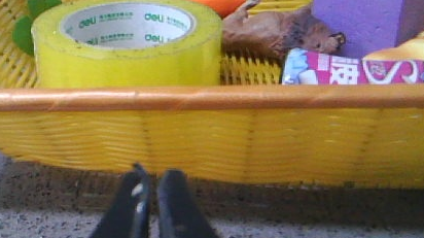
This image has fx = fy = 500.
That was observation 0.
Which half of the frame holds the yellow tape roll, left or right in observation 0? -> left
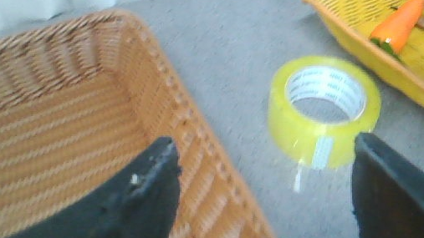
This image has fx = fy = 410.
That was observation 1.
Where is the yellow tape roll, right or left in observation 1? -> right
